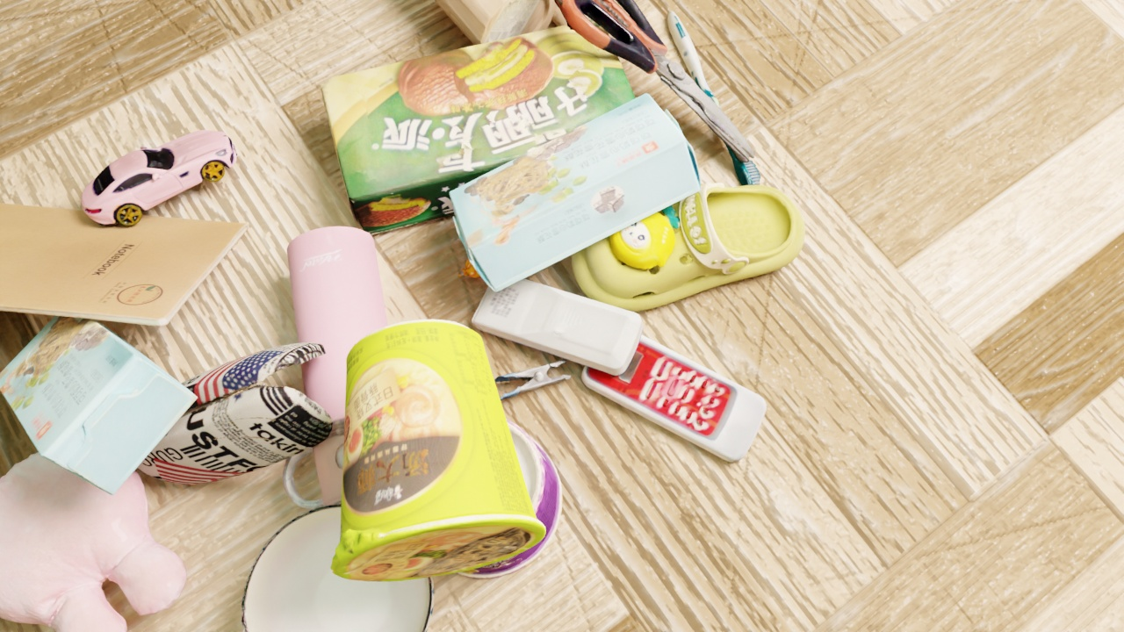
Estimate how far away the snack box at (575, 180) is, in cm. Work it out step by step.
Endpoints: (464, 246), (684, 135)
Actual size ≈ 18.2 cm
Size in pixels = √((684 − 464)² + (246 − 135)²) = 246 px
Focal length ≈ 810 px
Distance = focal length × actual size ÷ size in pixels = 810 × 18.2 ÷ 246 = 59.9 cm
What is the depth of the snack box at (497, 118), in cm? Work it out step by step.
Endpoints: (337, 158), (630, 85)
Actual size ≈ 24.4 cm
Size in pixels = √((630 − 337)² + (158 − 85)²) = 302 px
Distance = focal length × actual size ÷ size in pixels = 810 × 24.4 ÷ 302 = 65.4 cm
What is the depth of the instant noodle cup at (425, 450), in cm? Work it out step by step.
Endpoints: (438, 319), (438, 575)
Actual size ≈ 14.3 cm
Size in pixels = 575 − 319 = 256 px
Distance = focal length × actual size ÷ size in pixels = 810 × 14.3 ÷ 256 = 45.2 cm
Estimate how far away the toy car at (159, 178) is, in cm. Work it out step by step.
Endpoints: (84, 213), (229, 137)
Actual size ≈ 12.9 cm
Size in pixels = √((229 − 84)² + (213 − 137)²) = 164 px
Distance = focal length × actual size ÷ size in pixels = 810 × 12.9 ÷ 164 = 63.7 cm
